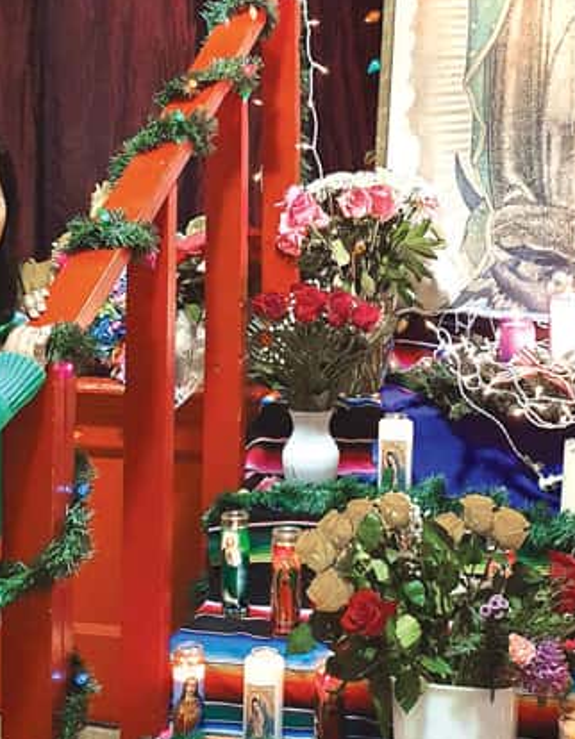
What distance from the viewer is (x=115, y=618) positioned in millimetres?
3161

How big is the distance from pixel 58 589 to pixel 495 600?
62 cm

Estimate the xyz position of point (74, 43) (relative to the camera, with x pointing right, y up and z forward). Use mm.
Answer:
(-616, 939, 4090)

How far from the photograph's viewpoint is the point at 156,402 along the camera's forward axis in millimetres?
2394

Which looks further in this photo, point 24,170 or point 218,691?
point 24,170

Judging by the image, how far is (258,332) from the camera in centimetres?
285

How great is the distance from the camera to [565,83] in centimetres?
346

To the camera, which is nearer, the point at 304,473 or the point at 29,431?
the point at 29,431

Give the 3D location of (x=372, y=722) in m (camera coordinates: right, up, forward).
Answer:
(0.13, -0.55, 2.31)

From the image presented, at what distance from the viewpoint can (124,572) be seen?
7.97ft

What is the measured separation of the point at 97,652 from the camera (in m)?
3.19

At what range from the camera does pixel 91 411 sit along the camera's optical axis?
125 inches

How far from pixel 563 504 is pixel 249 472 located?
0.66 meters

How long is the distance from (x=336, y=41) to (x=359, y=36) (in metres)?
0.07

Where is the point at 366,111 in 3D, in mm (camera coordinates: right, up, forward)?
(216, 702, 3855)

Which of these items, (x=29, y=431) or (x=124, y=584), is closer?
(x=29, y=431)

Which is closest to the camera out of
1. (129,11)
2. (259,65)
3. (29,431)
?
(29,431)

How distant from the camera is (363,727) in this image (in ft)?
7.58

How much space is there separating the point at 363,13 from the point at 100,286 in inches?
76.6

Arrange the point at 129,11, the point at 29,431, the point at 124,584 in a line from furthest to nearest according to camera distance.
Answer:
1. the point at 129,11
2. the point at 124,584
3. the point at 29,431

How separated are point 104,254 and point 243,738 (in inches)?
31.6

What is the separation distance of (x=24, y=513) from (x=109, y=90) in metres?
2.27

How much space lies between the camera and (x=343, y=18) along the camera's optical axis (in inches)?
151
